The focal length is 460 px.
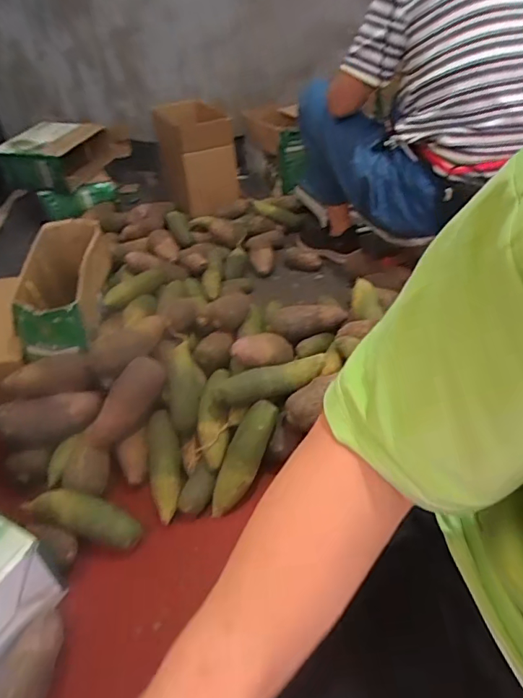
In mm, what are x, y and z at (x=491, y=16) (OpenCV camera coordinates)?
(440, -637, 875)

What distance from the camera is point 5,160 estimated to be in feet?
5.180

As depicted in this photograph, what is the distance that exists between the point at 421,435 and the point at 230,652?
0.422ft

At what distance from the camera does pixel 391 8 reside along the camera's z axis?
0.896m

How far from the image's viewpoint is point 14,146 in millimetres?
1638

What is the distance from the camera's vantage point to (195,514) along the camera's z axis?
76.8cm

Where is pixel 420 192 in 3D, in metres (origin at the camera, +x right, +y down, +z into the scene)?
(0.352, -0.347, 1.015)

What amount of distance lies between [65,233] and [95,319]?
237 mm

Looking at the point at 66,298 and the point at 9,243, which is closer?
the point at 66,298

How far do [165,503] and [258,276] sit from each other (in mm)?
772

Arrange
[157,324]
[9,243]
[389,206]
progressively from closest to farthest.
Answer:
1. [157,324]
2. [389,206]
3. [9,243]

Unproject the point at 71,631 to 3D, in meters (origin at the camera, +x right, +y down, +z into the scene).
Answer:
(-0.284, 0.422, 0.684)

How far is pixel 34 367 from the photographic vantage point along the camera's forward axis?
0.826 metres

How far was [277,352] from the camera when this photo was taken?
871 millimetres

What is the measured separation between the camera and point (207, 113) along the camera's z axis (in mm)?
1438

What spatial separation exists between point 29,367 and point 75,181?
47.97 inches

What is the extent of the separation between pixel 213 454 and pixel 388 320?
1.912ft

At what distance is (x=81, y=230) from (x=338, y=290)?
700mm

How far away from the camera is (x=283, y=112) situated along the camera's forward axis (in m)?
1.808

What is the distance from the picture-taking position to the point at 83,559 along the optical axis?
29.00 inches

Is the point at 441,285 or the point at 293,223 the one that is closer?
the point at 441,285

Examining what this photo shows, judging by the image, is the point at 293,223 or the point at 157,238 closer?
the point at 157,238

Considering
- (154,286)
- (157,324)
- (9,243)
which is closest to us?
(157,324)
